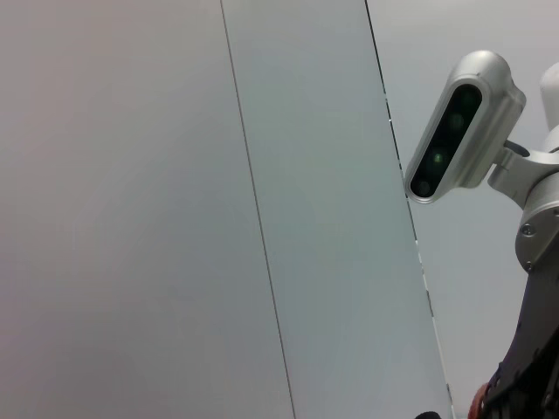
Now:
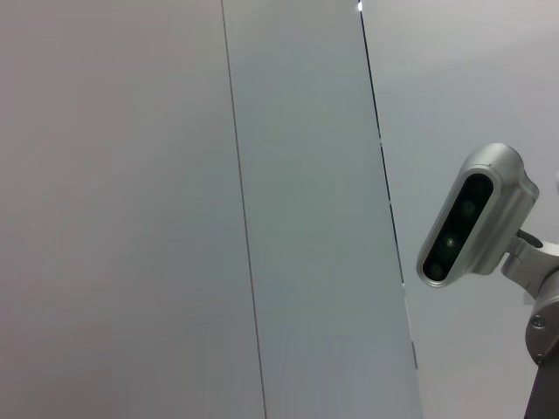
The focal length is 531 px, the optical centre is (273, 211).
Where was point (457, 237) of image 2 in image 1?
[444, 152]
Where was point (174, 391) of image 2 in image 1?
[195, 334]
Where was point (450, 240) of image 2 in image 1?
[437, 155]
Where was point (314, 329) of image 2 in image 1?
[328, 274]
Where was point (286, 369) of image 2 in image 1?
[302, 312]
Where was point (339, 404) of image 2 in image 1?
[357, 344]
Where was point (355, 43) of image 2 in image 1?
out of view
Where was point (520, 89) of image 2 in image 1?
[522, 21]
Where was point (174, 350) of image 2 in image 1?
[192, 296]
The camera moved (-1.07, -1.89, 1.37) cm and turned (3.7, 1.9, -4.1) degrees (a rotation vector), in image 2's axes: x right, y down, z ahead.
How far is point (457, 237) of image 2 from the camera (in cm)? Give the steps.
In image 1: (444, 152)
Lens distortion: small
With the camera's turn undone = (444, 152) rotated by (-3.7, -1.9, 4.1) degrees = (427, 198)
Shift in y = 198 - 237 = -39 px
Pixels from centre = 198 - 211 = -13 px
Depth = (focal length × move down - pixels from centre × move ahead) / shift = (531 × (-1.89) - (-13) × 1.37) / (-39) = (-1003.59 - (-17.81)) / (-39) = -985.78 / (-39) = 25.3 cm
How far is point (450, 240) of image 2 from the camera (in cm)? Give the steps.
In image 1: (437, 155)
Lens distortion: small
With the camera's turn undone = (437, 155) rotated by (-3.7, -1.9, 4.1) degrees = (420, 201)
Shift in y = 201 - 240 = -39 px
Pixels from centre = 201 - 211 = -10 px
Depth = (focal length × move down - pixels from centre × move ahead) / shift = (531 × (-1.89) - (-10) × 1.37) / (-39) = (-1003.59 - (-13.7)) / (-39) = -989.89 / (-39) = 25.4 cm
